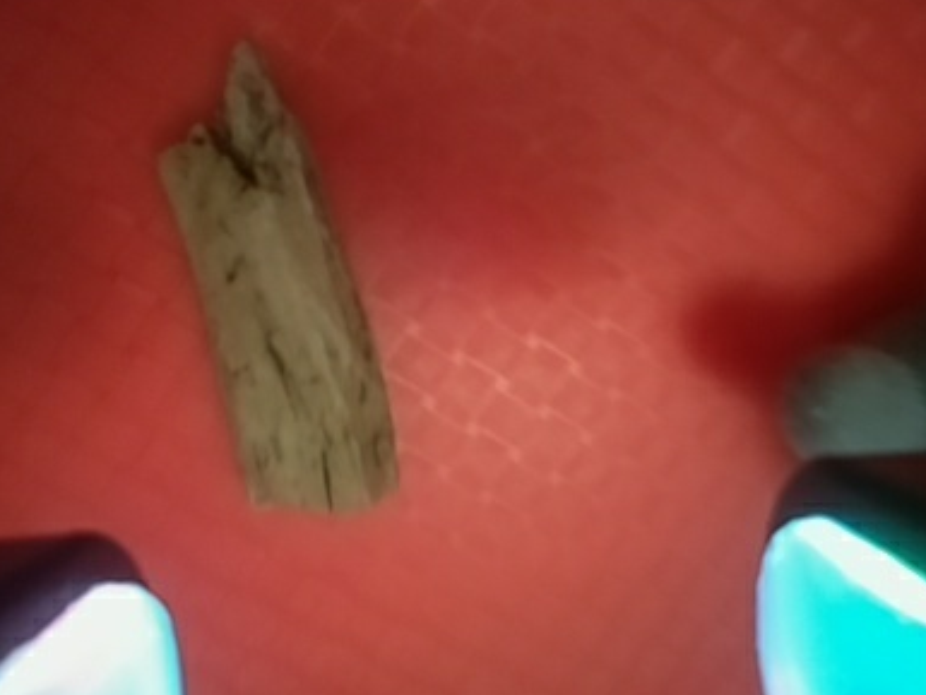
[request] What's the minimum gripper opening that fits around the wood chip (cm)?
[reply] 2.0 centimeters
[request] So how far away from us is the wood chip in this picture (cm)?
[reply] 10.2 centimeters
[request] Compute the real length of the wood chip. Answer in cm.
[reply] 5.9 centimeters
